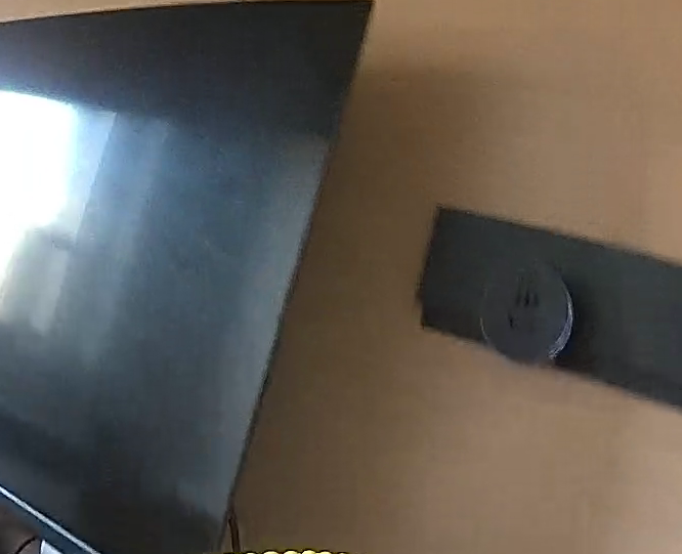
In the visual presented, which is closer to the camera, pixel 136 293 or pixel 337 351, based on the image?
pixel 136 293

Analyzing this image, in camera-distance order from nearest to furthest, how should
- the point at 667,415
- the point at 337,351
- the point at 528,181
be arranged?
the point at 667,415 < the point at 528,181 < the point at 337,351

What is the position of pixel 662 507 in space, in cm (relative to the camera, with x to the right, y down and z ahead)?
(20.2, 13.4, 43.1)

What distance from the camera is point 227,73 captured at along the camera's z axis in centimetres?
49.9

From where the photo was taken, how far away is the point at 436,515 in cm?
51.3

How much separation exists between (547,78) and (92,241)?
1.106 ft

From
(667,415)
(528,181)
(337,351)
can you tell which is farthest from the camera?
(337,351)

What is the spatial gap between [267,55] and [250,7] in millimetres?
46

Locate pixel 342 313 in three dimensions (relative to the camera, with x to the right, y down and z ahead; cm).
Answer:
(0.1, 2.7, 56.8)

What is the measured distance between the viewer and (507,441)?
0.49 meters

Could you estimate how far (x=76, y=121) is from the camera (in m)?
0.57

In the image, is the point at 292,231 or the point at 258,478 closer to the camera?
the point at 292,231

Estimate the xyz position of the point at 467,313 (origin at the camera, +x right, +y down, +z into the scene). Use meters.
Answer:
(0.083, 0.023, 0.503)

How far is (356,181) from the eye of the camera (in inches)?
22.41

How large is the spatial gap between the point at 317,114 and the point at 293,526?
31.6 centimetres

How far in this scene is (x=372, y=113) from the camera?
22.29 inches

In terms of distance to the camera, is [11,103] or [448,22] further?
[11,103]

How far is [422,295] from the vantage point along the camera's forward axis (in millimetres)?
525

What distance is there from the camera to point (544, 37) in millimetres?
500

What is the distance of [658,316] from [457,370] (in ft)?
0.48

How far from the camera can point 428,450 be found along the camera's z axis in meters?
0.52

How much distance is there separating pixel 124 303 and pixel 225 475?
5.72 inches

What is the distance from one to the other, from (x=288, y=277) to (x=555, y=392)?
186 mm
